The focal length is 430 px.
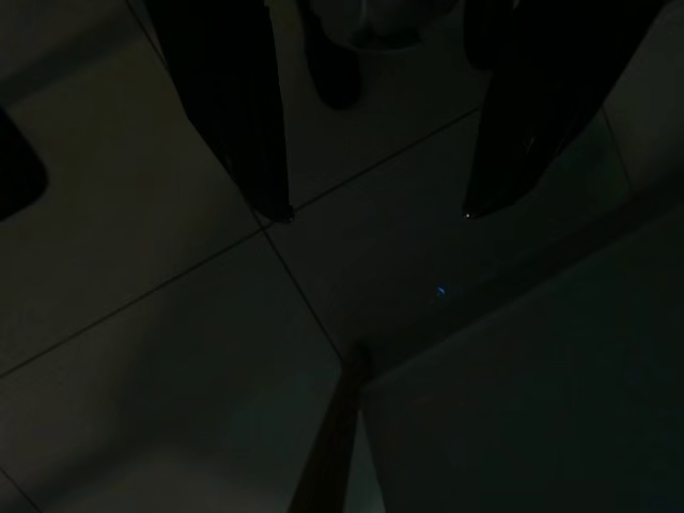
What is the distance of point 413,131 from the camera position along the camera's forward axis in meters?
0.641

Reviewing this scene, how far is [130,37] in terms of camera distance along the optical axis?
56.6 centimetres

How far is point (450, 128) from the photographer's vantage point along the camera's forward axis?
65.0 centimetres

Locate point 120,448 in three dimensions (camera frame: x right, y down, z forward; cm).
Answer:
(-39.6, 33.3, 75.6)

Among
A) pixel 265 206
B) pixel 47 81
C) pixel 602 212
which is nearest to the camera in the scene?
pixel 265 206

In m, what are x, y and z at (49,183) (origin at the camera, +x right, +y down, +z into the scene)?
(-0.420, -0.113, 0.609)

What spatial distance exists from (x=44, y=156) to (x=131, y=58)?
18.8 centimetres

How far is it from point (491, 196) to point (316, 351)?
0.636m

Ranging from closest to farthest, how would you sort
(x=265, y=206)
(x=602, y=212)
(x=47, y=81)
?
(x=265, y=206) → (x=47, y=81) → (x=602, y=212)

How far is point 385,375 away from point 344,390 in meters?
0.070

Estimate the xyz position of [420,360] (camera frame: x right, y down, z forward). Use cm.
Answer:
(11.3, 14.2, 61.6)

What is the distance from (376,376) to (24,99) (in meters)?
0.628

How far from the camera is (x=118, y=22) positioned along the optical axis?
561 mm

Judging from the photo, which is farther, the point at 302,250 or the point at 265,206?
the point at 302,250

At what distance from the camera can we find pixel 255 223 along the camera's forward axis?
649 mm

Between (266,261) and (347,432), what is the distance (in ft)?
0.964

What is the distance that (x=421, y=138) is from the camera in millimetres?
647

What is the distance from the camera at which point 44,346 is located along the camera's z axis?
67.4 centimetres

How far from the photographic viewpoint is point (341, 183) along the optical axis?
65.7cm

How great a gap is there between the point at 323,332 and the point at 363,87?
384mm

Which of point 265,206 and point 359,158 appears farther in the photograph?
point 359,158

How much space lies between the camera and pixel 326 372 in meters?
0.717
